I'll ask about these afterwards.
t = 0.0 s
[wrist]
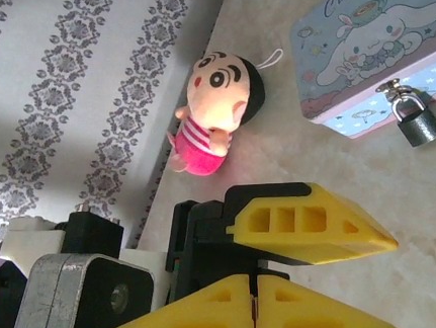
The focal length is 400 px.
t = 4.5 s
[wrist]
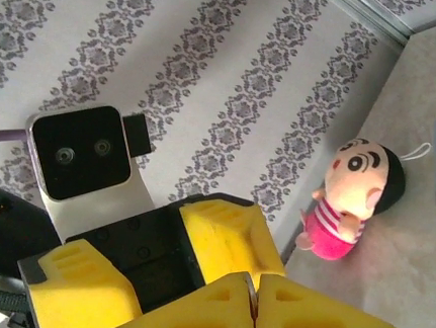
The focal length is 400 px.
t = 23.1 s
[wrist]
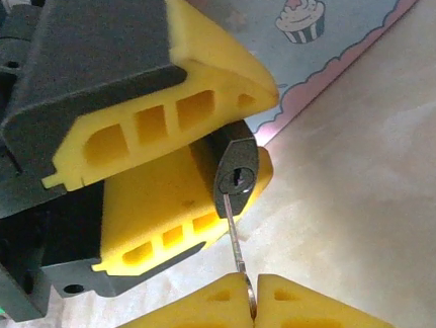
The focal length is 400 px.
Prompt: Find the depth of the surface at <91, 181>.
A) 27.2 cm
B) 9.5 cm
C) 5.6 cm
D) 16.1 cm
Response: B

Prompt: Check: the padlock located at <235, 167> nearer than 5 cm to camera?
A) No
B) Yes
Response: A

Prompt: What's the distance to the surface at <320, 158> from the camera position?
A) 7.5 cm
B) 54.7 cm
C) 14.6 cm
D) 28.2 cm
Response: C

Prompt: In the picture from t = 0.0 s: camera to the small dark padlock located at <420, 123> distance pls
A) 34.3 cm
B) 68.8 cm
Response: A

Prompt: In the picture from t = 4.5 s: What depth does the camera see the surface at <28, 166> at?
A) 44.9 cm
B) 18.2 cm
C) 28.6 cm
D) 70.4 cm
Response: D

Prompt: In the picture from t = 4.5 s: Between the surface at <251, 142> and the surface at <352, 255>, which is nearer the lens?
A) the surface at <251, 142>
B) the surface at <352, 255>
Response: B

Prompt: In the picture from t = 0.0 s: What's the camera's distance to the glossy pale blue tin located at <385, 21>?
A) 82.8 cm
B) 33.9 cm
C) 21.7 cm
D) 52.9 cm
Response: B

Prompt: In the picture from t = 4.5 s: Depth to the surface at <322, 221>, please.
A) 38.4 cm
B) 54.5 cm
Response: B

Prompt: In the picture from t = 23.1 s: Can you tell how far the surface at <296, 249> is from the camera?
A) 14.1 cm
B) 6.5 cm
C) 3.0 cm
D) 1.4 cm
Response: A

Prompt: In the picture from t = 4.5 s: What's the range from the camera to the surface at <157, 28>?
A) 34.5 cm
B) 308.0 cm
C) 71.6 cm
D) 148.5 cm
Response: C

